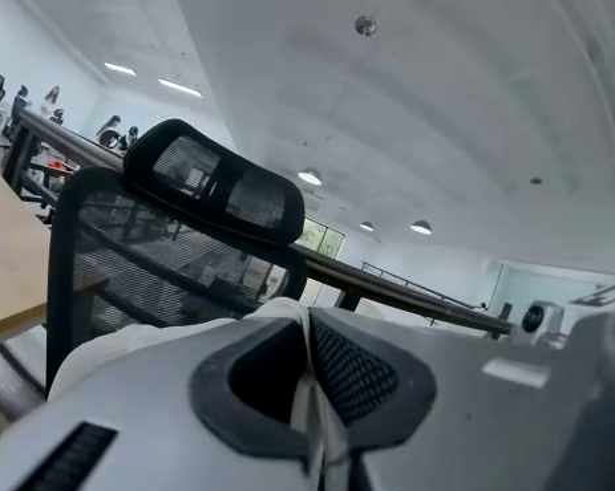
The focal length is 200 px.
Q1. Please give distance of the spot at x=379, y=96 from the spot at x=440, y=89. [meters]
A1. Estimated: 0.956 meters.

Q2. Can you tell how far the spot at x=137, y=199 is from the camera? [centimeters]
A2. That's 26.9 centimeters.

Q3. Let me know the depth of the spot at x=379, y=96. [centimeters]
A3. I'd estimate 254.2 centimeters.

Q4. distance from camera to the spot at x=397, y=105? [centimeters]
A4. Looks like 257.6 centimeters.

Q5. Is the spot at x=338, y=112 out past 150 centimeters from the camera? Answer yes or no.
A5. yes

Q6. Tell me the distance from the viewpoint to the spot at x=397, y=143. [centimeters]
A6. The depth is 346.2 centimeters.

